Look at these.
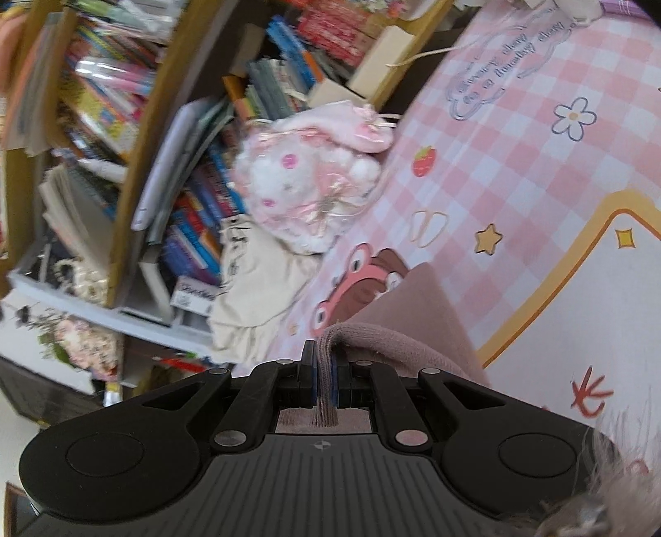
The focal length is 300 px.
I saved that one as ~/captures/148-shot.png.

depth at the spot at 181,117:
339 mm.
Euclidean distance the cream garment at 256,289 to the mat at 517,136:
449 mm.
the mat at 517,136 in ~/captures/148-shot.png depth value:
202 mm.
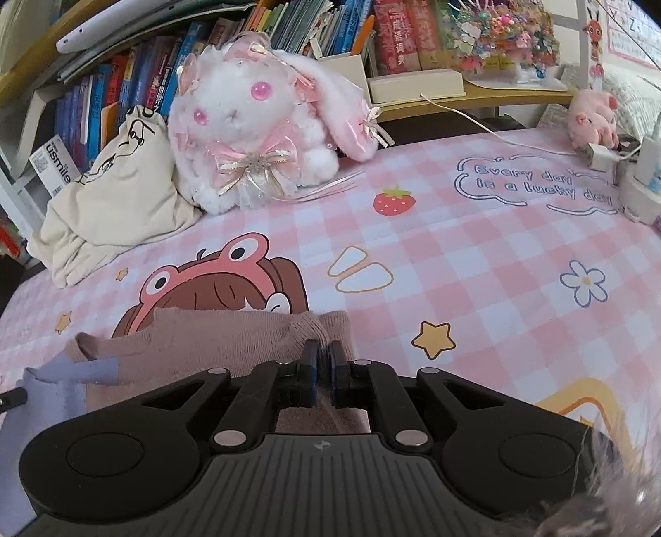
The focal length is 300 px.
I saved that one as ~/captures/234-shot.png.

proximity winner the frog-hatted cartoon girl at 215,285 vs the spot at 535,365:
The spot at 535,365.
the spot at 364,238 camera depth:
244 mm.
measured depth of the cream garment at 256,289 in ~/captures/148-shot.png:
527 mm.
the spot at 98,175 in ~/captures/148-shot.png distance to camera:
426 mm.
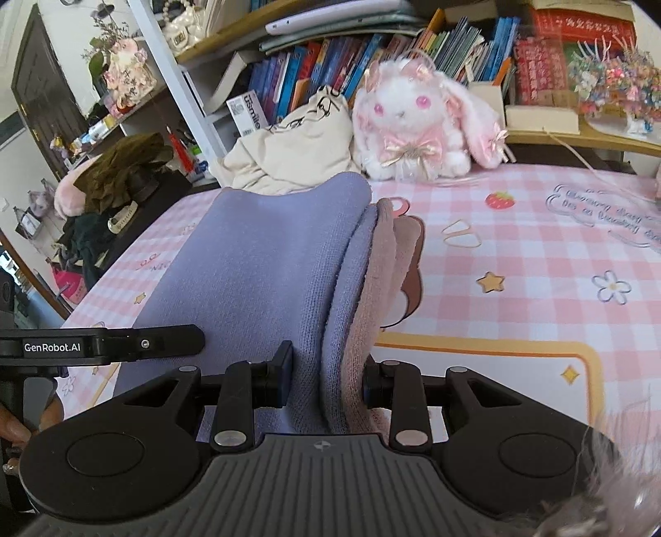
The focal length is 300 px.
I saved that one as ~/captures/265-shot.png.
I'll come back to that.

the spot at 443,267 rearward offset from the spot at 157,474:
240 mm.
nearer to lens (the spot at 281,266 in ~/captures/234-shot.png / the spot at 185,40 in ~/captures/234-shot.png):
The spot at 281,266 in ~/captures/234-shot.png.
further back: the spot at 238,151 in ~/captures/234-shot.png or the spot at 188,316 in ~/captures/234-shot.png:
The spot at 238,151 in ~/captures/234-shot.png.
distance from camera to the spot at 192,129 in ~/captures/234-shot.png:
256 mm.
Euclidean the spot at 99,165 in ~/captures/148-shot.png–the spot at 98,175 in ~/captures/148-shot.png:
21 mm.
